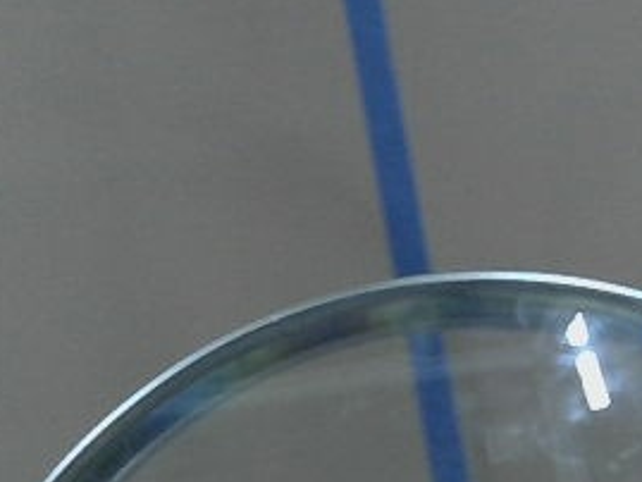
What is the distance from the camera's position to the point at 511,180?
0.976 feet

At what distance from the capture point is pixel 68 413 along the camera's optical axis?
309mm

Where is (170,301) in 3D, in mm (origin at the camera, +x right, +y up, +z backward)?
(-40, -17, -307)

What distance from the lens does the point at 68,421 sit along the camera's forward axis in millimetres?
309

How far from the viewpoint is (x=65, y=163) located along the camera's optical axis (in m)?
0.31

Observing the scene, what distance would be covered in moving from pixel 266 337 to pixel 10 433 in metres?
0.14

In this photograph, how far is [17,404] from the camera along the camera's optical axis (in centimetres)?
31.1

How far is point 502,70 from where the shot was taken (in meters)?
0.30

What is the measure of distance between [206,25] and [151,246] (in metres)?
0.06

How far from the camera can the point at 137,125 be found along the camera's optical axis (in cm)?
31.1

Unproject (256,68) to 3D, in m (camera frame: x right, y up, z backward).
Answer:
(-0.017, 0.046, -0.308)

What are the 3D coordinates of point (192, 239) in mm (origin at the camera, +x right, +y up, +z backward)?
(-34, 0, -307)

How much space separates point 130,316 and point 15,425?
0.04 m

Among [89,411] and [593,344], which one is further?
[89,411]

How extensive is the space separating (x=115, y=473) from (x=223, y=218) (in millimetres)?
125

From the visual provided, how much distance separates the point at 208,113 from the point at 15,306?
74mm

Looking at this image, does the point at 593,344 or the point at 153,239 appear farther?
the point at 153,239

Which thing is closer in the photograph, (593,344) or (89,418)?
(593,344)

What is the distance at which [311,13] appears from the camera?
30.7cm

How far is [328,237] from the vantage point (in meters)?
0.30
